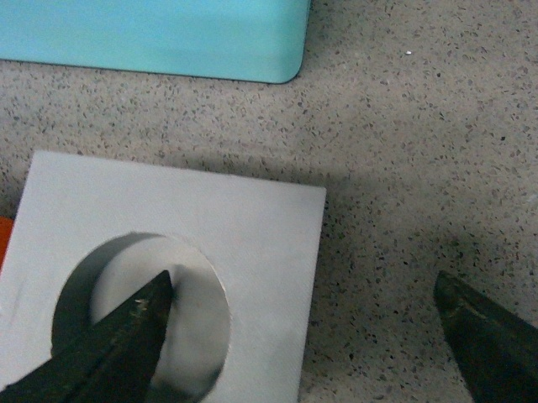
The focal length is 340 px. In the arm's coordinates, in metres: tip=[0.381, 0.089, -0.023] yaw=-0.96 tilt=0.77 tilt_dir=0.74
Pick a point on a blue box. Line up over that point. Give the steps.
Blue box: pixel (238, 39)
Going straight down, the gripper lands at: (296, 280)
Gap right in the image ≈ -0.024 m
Gap up in the image ≈ 0.098 m
Image right, in the arm's axes = (cos(yaw), sin(yaw)) = (cos(-0.96), sin(-0.96)) = (0.574, -0.819)
Image up, in the arm's axes = (-sin(yaw), cos(yaw)) = (0.819, 0.574)
Move = gap right × image right + gap up × image up = -0.024 × (0.574, -0.819) + 0.098 × (0.819, 0.574) = (0.066, 0.076) m
Goal = tip + move = (0.381, 0.089) + (0.066, 0.076) = (0.447, 0.165) m
Length of the move = √(0.066² + 0.076²) = 0.101 m
Lined up before the move (within 0.02 m)? 0.101 ≥ 0.02, so no
